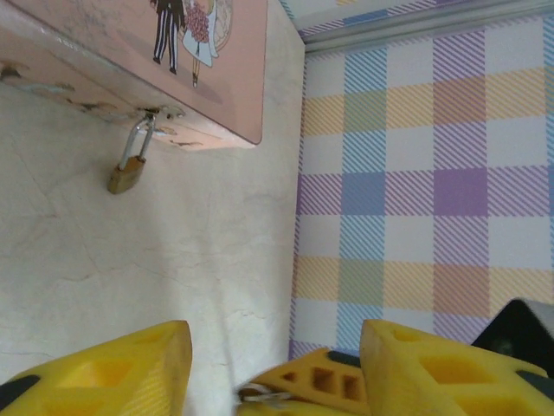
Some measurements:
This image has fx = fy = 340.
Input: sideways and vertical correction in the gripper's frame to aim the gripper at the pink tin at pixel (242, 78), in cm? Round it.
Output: The gripper should go 3 cm left and 4 cm up.
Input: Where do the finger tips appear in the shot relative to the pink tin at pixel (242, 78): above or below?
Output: The finger tips appear below the pink tin at pixel (242, 78) in the shot.
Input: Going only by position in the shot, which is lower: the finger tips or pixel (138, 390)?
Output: In the shot, pixel (138, 390) appears lower than the finger tips.
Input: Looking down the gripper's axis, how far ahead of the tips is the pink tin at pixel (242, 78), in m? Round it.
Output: It's 0.26 m.
